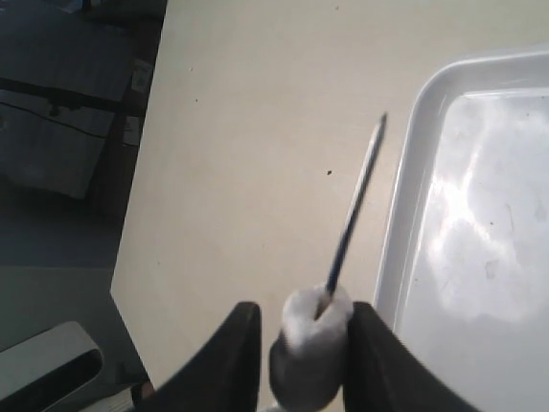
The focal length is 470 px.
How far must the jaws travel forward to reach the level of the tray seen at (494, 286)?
90 mm.
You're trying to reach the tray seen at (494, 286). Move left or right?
Right.
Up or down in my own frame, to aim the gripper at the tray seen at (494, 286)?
Down.
